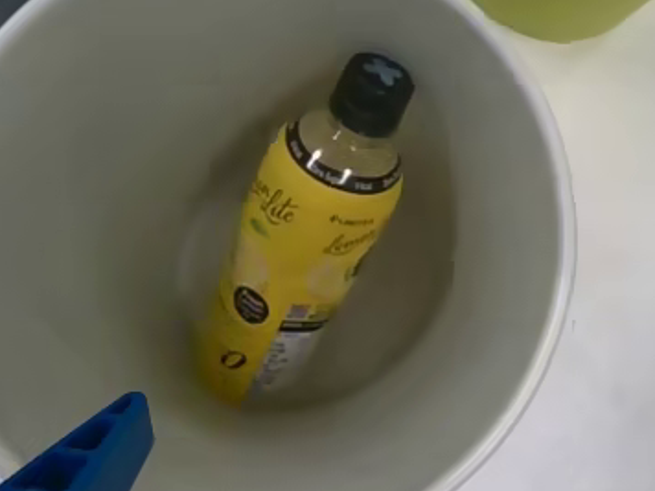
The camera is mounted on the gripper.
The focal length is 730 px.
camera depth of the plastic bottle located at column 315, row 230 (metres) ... 0.318
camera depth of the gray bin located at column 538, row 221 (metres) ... 0.258
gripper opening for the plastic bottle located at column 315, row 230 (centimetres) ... 6.2
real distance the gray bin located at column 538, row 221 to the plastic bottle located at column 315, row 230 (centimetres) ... 10.6
